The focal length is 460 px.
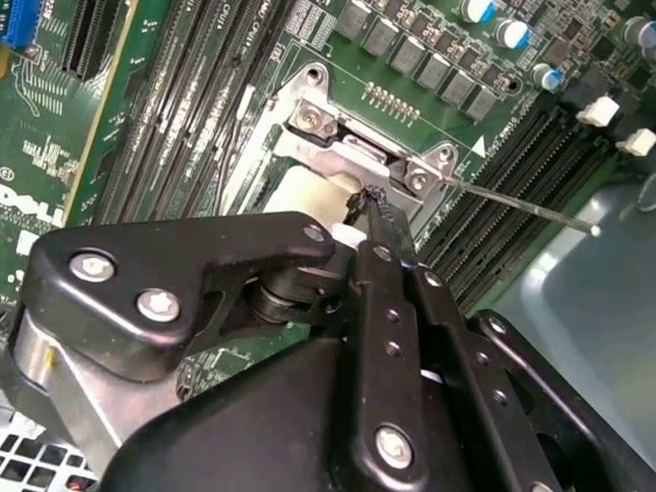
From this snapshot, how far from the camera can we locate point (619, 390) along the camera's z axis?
0.14 m

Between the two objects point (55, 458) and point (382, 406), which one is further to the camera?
point (55, 458)

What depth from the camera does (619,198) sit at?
0.585 ft

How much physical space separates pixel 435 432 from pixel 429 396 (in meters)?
0.01

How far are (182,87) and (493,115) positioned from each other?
0.11 metres

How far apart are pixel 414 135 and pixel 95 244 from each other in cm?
12.3

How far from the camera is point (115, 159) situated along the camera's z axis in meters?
0.17

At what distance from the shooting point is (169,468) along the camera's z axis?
5.5cm

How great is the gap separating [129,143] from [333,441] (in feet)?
0.45

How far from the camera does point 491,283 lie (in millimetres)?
203

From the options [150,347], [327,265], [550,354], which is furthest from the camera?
[550,354]

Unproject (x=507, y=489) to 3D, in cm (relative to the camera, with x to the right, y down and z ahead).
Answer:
(2.7, 3.6, 6.6)

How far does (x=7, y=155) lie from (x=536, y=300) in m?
0.21

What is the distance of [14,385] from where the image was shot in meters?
0.08

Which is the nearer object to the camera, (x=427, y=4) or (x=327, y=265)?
(x=327, y=265)

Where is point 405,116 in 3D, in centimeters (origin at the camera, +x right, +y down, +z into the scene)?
(2.8, -4.6, 16.6)

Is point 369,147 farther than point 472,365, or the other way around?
point 369,147

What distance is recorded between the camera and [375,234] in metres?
0.14

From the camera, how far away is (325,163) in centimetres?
16.7

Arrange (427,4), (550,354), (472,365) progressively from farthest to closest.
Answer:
1. (550,354)
2. (427,4)
3. (472,365)

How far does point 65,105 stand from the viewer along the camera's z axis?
0.535ft

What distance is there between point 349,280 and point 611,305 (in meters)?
0.11

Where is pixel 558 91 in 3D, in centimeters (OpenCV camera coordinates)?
(8.2, -5.5, 16.0)
